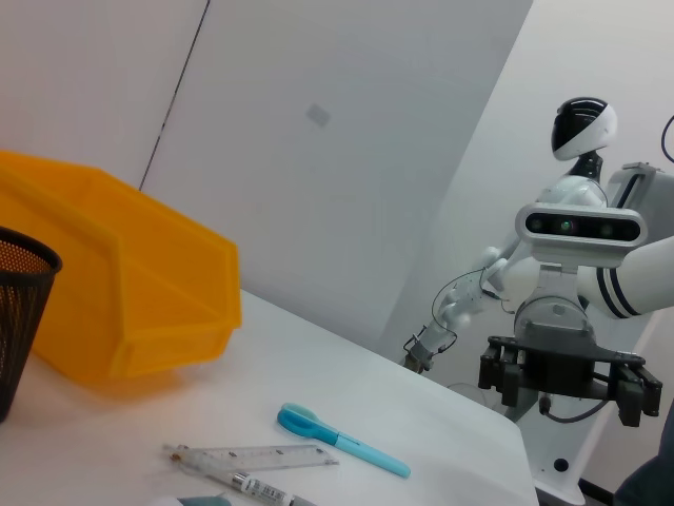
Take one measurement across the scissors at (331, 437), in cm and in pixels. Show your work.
Actual span ≈ 12.3 cm
Endpoints: (279, 411), (408, 475)
Span in the image = √((408 − 279)² + (475 − 411)²) = 144 px
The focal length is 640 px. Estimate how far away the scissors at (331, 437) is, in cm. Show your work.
Depth = focal length × actual span ÷ span in the image = 640 × 12.3 ÷ 144 = 54.7 cm
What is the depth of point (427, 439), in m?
0.65
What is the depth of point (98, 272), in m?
0.46
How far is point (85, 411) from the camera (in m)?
0.45
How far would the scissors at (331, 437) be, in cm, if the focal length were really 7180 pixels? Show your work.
Depth = focal length × actual span ÷ span in the image = 7180 × 12.3 ÷ 144 = 613.3 cm
